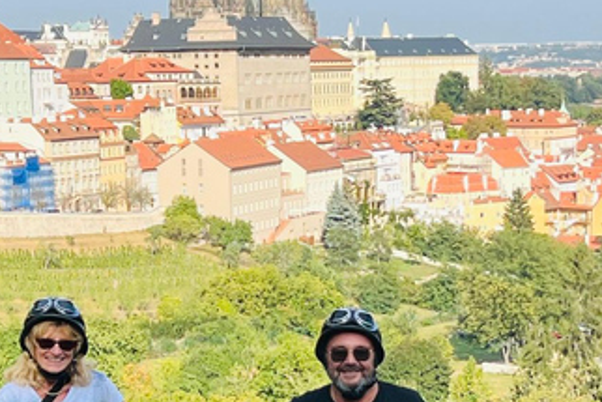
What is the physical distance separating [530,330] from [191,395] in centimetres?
2528

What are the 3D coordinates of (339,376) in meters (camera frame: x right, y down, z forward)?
(0.12, 0.56, 4.63)

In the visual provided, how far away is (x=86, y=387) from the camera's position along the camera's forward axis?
5068 mm

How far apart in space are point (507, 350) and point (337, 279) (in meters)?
11.2

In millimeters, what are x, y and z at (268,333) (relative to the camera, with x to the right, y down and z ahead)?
(-1272, 5155, 56449)

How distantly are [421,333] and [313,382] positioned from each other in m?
23.0

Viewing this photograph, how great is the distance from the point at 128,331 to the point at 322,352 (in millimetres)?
46472

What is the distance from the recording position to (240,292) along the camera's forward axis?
2373 inches

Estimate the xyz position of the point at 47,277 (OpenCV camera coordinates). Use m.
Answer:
(-11.14, 3.38, 64.30)

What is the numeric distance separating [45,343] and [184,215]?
73.0m

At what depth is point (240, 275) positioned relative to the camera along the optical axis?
61715 mm

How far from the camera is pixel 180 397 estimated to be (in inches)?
1462

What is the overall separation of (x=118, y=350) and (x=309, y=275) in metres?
18.6

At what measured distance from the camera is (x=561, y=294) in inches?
2562

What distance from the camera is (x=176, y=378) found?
4601 centimetres

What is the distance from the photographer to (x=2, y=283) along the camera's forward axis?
2476 inches

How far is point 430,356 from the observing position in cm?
5113

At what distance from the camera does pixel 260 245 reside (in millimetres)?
78640
